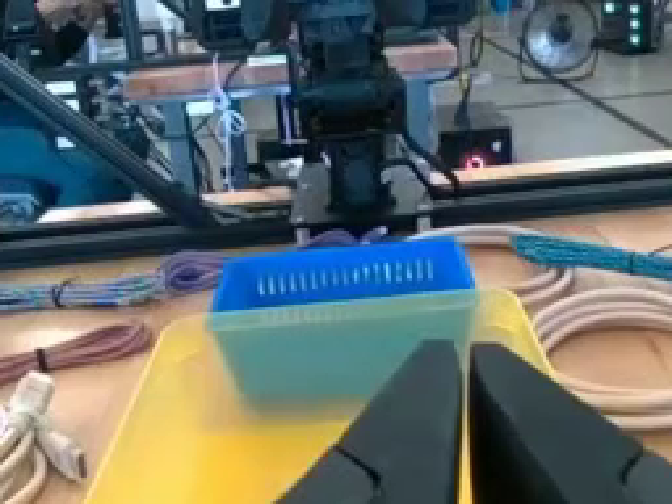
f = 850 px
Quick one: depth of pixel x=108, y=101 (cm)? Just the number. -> 217.2
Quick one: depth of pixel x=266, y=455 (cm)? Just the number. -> 44.3
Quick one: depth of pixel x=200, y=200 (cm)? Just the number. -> 77.7
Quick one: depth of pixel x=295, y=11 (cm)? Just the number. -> 58.1
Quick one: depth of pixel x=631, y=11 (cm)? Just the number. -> 494.3
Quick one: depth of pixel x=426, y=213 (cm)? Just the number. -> 75.5
